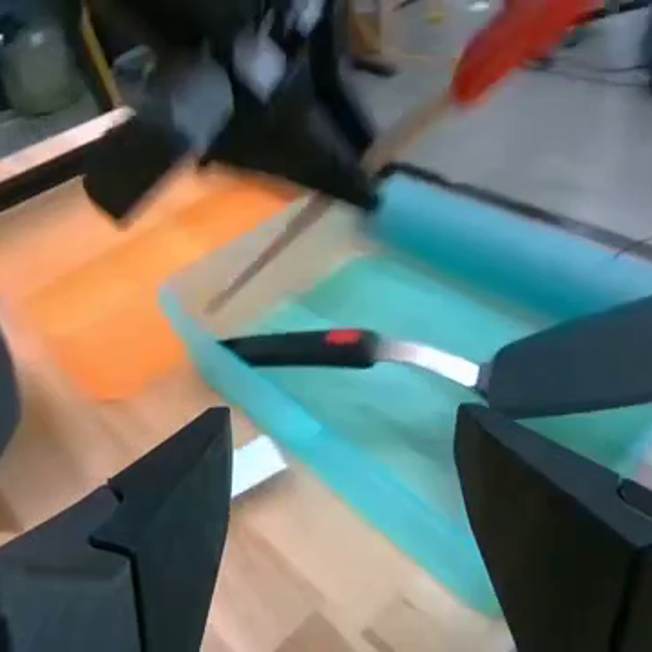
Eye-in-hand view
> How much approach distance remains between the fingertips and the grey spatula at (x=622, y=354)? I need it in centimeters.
14.7
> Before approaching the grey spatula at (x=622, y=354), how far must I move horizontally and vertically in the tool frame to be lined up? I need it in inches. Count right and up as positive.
(5.3, -1.9)
